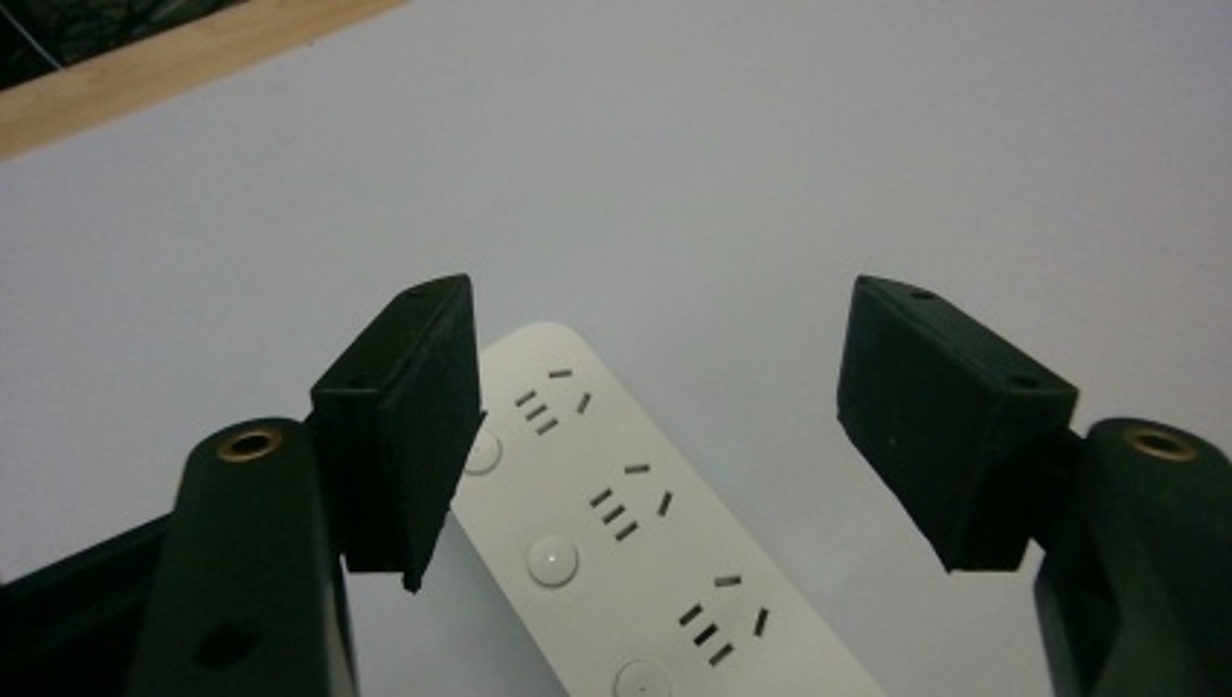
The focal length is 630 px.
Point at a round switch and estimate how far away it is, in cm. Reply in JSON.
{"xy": [553, 553], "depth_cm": 18.4}
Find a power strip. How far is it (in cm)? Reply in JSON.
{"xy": [663, 614], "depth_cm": 17.6}
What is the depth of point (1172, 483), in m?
0.07
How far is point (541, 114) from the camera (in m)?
0.33
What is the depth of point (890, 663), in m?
0.20
